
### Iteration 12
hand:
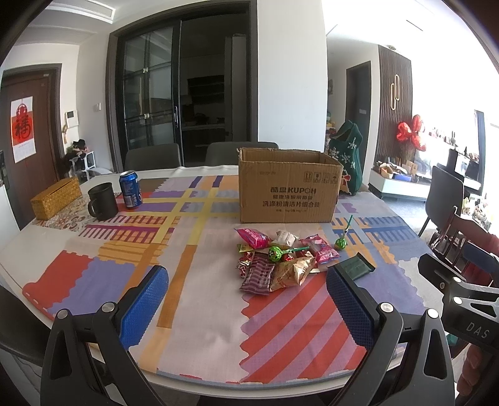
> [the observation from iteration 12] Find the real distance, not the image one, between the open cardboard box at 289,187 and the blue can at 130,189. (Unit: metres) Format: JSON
{"estimate_m": 0.445}

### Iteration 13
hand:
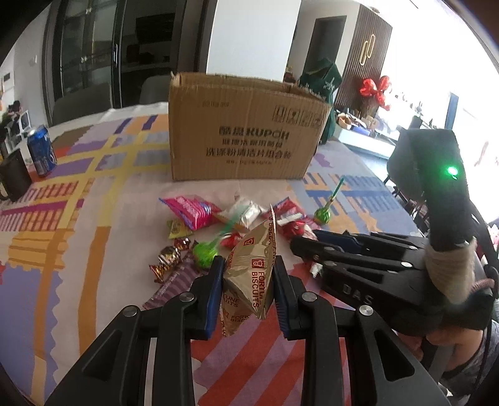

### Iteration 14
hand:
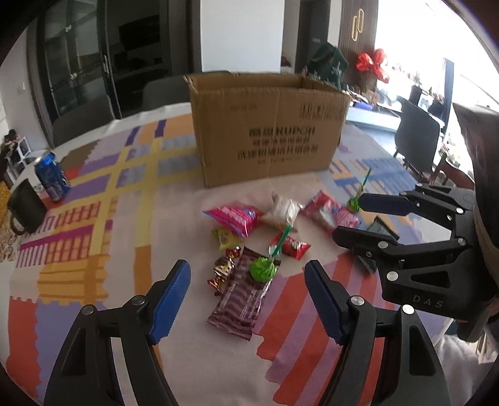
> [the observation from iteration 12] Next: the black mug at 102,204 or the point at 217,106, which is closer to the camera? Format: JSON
{"estimate": "black mug at 102,204"}
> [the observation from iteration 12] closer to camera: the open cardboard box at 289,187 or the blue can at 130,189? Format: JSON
{"estimate": "open cardboard box"}
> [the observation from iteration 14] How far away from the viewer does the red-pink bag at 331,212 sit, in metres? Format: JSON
{"estimate_m": 0.244}
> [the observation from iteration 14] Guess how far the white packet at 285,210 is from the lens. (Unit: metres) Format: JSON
{"estimate_m": 0.230}
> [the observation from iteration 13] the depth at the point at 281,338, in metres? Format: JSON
{"estimate_m": 0.152}
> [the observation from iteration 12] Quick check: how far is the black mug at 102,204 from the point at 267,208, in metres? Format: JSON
{"estimate_m": 0.468}
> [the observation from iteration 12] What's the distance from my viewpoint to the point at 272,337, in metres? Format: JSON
{"estimate_m": 0.209}
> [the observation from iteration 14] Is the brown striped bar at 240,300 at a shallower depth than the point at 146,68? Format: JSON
{"estimate": true}
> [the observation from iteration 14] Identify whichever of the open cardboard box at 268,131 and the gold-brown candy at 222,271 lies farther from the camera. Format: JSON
{"estimate": "open cardboard box"}
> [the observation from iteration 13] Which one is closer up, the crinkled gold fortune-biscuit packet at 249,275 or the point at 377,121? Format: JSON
{"estimate": "crinkled gold fortune-biscuit packet at 249,275"}
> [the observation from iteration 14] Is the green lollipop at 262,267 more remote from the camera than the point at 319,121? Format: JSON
{"estimate": false}
